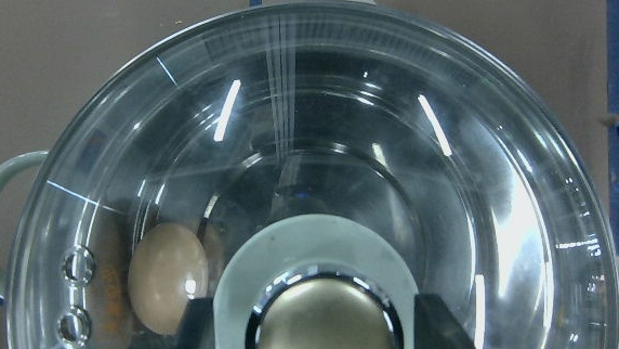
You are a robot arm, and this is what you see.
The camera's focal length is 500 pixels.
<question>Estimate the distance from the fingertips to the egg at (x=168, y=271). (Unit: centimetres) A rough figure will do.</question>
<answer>9</answer>
